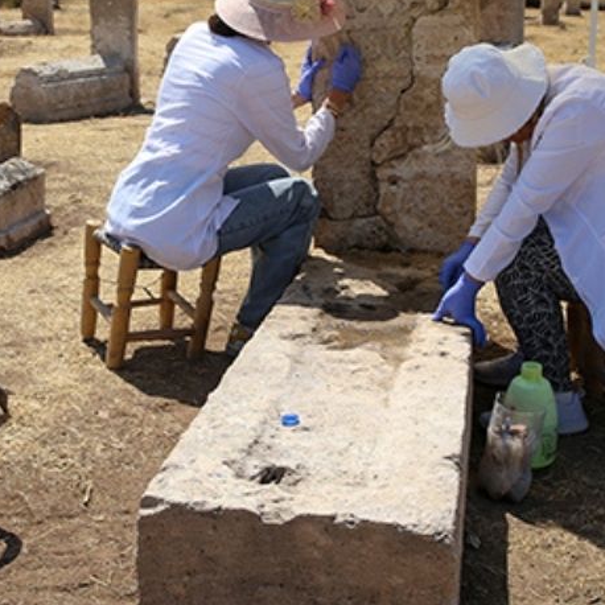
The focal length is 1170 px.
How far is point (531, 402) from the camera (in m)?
3.75
